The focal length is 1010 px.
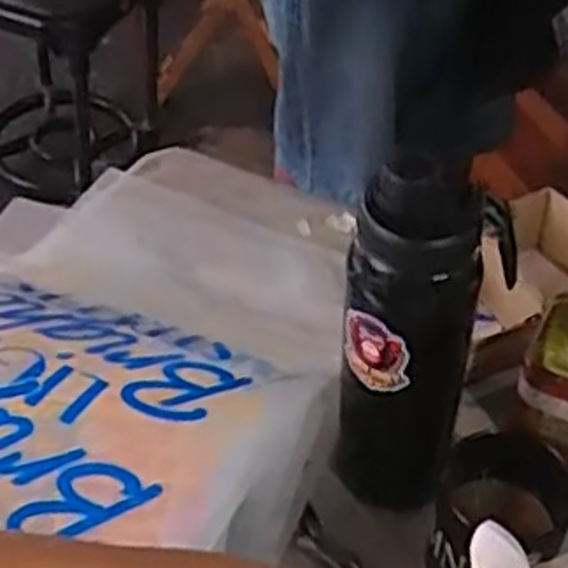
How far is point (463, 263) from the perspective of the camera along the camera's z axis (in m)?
0.54

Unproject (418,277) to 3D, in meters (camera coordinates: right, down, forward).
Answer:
(0.072, -0.003, 0.540)

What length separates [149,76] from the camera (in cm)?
223.1

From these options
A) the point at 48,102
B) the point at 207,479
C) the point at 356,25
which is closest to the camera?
the point at 207,479

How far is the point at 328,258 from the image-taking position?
2.832 feet

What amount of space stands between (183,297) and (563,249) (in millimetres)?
322

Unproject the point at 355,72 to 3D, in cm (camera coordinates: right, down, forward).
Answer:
(9.6, -28.6, 137.0)

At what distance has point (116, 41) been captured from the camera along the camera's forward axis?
2.02 meters

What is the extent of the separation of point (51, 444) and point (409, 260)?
0.23 metres

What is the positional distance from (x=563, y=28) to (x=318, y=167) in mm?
1202

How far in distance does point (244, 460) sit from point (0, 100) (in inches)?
77.43

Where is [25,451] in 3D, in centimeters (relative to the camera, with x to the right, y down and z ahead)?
(-14.8, 9.6, 58.0)

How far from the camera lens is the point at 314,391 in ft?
2.11

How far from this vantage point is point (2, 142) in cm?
212.1

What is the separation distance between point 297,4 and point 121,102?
42.55 inches

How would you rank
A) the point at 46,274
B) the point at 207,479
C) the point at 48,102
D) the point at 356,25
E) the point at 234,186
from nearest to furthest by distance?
the point at 207,479
the point at 46,274
the point at 234,186
the point at 356,25
the point at 48,102

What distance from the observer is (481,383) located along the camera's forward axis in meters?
0.77

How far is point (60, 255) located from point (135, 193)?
0.338ft

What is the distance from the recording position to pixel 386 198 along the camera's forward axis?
20.67 inches

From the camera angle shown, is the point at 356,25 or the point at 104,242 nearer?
the point at 104,242

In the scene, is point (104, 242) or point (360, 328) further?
point (104, 242)

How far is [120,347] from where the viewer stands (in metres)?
0.65

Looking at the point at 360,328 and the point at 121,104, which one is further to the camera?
the point at 121,104
